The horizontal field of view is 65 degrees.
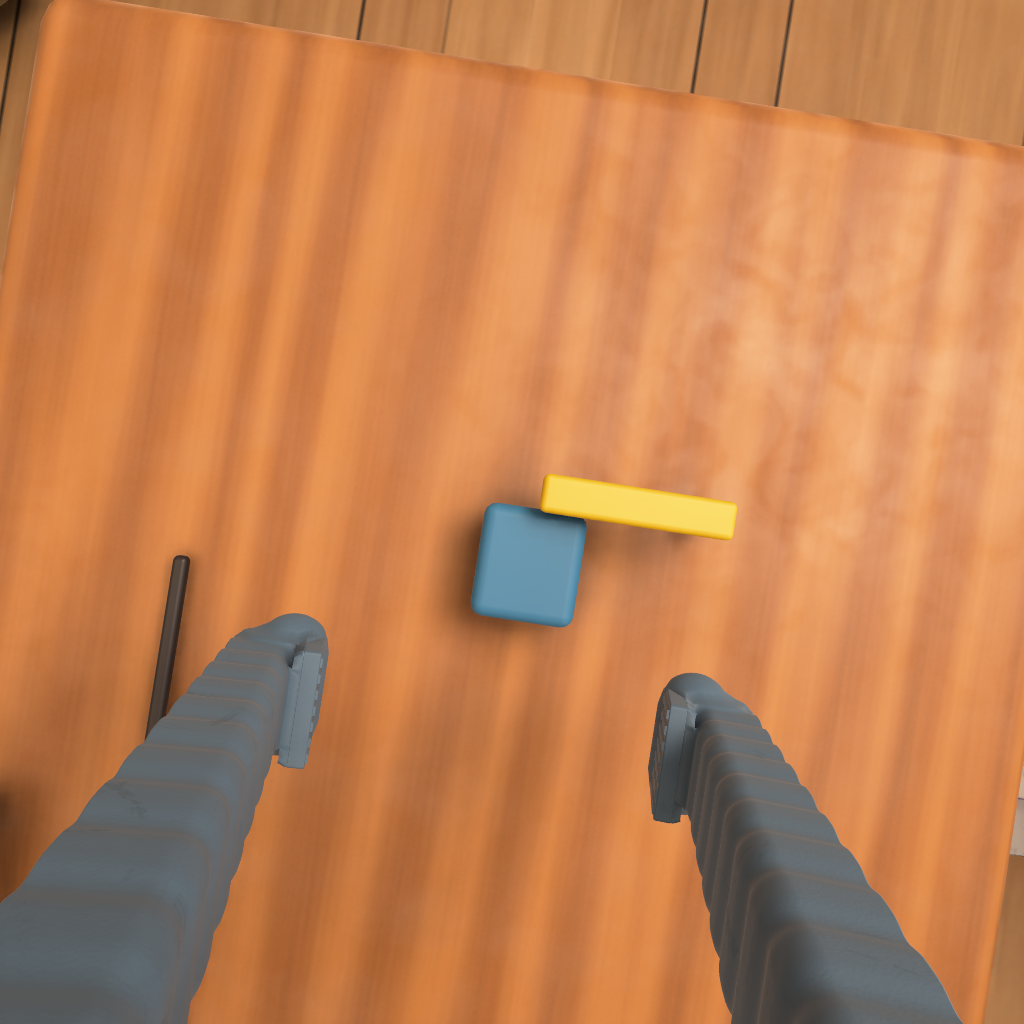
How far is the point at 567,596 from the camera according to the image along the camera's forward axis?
384 mm

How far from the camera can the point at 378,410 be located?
43.2 centimetres

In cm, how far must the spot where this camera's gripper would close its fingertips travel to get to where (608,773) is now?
16.5

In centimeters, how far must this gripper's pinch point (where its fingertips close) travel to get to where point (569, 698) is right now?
14.6

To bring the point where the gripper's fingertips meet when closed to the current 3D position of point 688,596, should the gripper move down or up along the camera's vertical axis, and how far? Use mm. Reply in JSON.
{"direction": "up", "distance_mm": 27}

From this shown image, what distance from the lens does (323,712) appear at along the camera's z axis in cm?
43.1

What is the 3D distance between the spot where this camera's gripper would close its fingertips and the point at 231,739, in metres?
0.14

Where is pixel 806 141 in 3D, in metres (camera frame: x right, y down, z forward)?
(0.159, -0.199, 0.435)

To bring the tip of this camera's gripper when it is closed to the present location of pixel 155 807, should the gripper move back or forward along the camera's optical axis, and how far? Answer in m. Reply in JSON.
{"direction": "back", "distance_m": 0.166}

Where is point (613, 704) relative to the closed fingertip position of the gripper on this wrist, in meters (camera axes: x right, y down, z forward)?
(0.063, 0.030, 0.138)

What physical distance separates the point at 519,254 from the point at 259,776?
1.050ft

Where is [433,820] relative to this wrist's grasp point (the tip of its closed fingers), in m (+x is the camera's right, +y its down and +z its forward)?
(-0.033, 0.092, 0.137)

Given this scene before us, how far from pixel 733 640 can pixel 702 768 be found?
0.21 m

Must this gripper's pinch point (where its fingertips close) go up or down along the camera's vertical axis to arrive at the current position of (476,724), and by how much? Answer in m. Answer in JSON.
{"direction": "down", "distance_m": 0.041}

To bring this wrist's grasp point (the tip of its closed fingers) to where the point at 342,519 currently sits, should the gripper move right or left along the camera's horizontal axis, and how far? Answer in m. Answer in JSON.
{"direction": "left", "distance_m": 0.082}

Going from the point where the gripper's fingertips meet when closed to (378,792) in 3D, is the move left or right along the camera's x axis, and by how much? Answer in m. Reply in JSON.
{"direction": "left", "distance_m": 0.063}

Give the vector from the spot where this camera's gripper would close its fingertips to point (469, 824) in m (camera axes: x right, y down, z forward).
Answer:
(-0.014, 0.094, 0.137)

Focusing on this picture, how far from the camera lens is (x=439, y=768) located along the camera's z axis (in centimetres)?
43.1

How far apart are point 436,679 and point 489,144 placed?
0.945 feet

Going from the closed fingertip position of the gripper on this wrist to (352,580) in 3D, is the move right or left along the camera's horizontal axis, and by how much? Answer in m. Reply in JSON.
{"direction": "left", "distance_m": 0.077}
